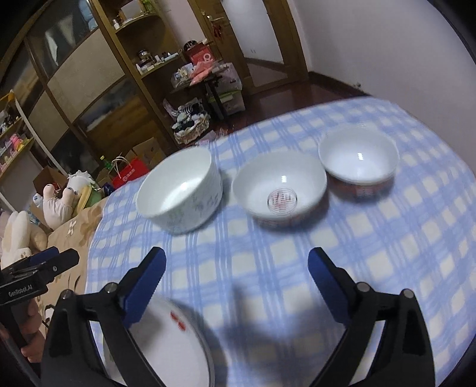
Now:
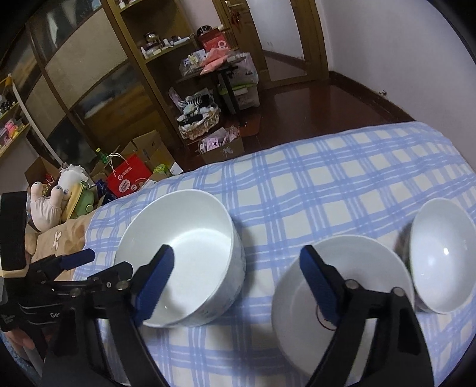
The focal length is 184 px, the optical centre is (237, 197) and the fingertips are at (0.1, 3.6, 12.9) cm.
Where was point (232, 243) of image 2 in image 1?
[212, 167]
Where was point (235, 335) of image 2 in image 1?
[217, 230]
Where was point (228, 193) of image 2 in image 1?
[213, 155]
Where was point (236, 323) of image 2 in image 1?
[218, 222]
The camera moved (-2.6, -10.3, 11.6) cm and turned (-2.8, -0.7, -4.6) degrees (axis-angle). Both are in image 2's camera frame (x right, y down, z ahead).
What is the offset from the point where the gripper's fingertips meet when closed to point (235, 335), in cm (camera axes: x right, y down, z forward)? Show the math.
In image 1: (217, 230)
Lens distortion: too large to triangulate
Depth: about 14.3 cm
Right of the camera: about -0.2 cm
Down from the camera: about 13.4 cm
From the fingertips = (right, down, depth) - fingertips = (-0.2, 13.4, 14.3) - (0.1, 3.6, 12.9) = (-0.3, 9.8, 1.4) cm
Between the fingers? no
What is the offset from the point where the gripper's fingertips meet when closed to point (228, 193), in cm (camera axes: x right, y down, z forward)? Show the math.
In image 1: (213, 155)
Lens distortion: small
Without the rotation = (213, 155) rotated by (2.8, 0.7, 4.6) degrees = (219, 144)
Shift in y = 144 - 193 = -49 px
Pixels from centre = 144 - 197 = -53 px
Depth = (focal length * move down - pixels from centre * move ahead) / shift = (184 * (-10.3) - (-53) * 11.6) / (-49) = (-1895.2 - (-614.8)) / (-49) = -1280.4 / (-49) = 26.1 cm
Right of the camera = (x - centre x) * depth / focal length = (228 - 237) * 26.1 / 184 = -1.3 cm
Down from the camera = (y - centre y) * depth / focal length = (193 - 197) * 26.1 / 184 = -0.6 cm
From the fingertips = (right, down, depth) - fingertips = (-1.3, -0.6, 26.1) - (0.1, 3.6, 12.9) = (-1.4, -4.2, 13.2) cm
Between the fingers? no
